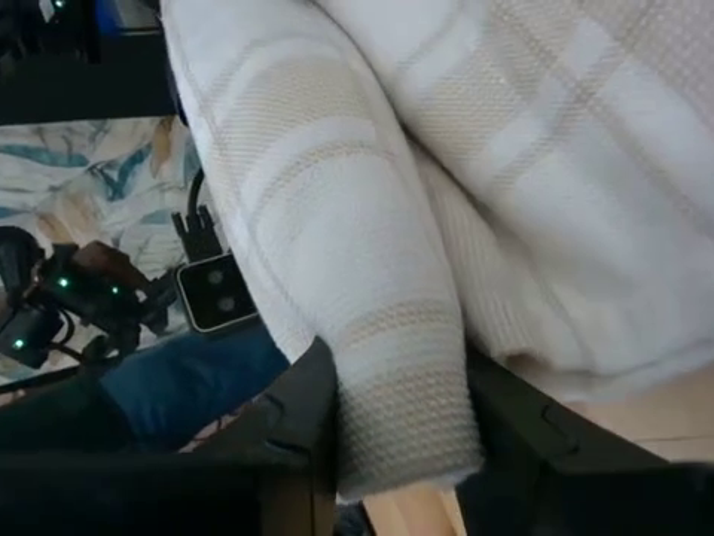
Prompt: Can you tell how far the point at (369, 506) is from the camera? Report lengths in cm. Answer in JSON.
Response: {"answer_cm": 26.8}

Prompt: For this image, determine the depth of the roll at (363, 283). Report lengths in cm. Answer in JSON.
Response: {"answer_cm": 9.1}

Prompt: Which is farther from the spot the photo was taken from, the point at (200, 298) or the point at (8, 183)? Answer in JSON.
Response: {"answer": "point at (8, 183)"}

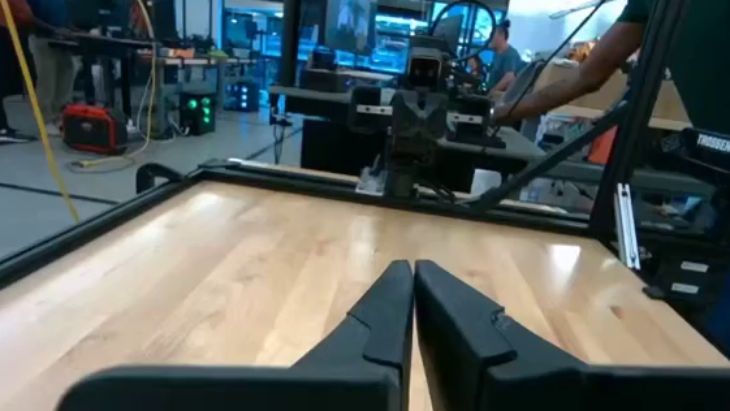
Prompt: Can you tell how far the point at (93, 198) is from the camera? Report lengths in cm. Answer in JSON.
Response: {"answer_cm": 285.1}

Prompt: For this image, determine the depth of the table at (215, 288). Report lengths in cm. Answer in JSON.
Response: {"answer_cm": 44.0}

Prompt: Which is farther from the spot the photo was taken from, the point at (279, 200) or the point at (117, 284)? Answer in JSON.
Response: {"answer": "point at (279, 200)"}

